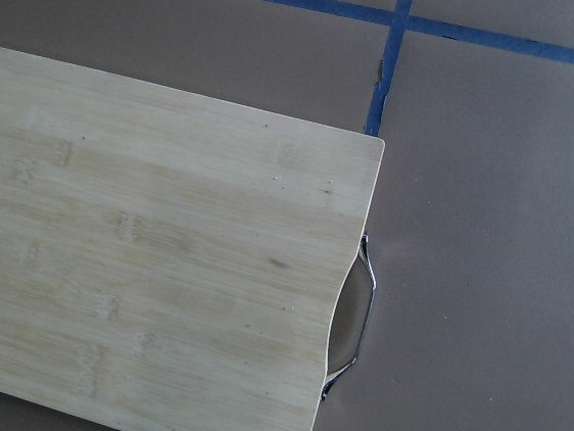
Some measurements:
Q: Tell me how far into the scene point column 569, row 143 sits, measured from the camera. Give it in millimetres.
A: approx. 321 mm
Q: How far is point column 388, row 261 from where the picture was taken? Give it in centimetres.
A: approx. 33 cm
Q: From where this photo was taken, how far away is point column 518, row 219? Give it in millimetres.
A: approx. 324 mm
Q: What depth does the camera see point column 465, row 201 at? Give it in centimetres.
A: approx. 33 cm
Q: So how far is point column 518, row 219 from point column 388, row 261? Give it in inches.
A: approx. 4 in
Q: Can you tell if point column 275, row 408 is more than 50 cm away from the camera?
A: no
